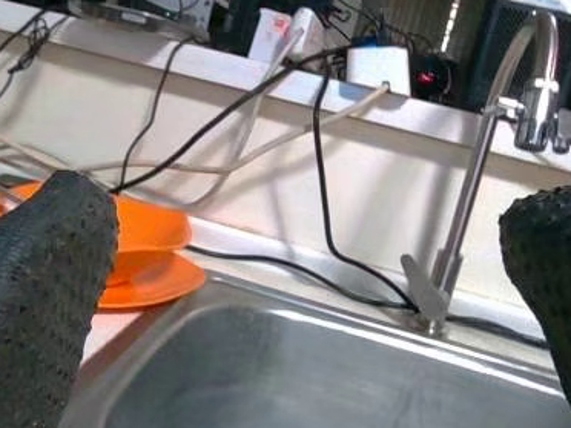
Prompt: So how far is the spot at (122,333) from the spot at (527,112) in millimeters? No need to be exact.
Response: 352 mm.

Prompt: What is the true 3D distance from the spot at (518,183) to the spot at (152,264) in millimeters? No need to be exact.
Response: 403 mm.

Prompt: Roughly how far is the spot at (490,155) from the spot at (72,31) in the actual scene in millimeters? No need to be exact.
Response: 500 mm.

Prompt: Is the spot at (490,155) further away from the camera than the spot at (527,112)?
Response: Yes.

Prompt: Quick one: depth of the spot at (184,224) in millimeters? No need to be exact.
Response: 617 mm.

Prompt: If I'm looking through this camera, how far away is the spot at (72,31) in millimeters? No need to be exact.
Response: 709 mm.

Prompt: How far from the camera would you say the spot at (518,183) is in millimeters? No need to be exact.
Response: 679 mm.

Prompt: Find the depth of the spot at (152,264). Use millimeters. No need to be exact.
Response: 555 mm.

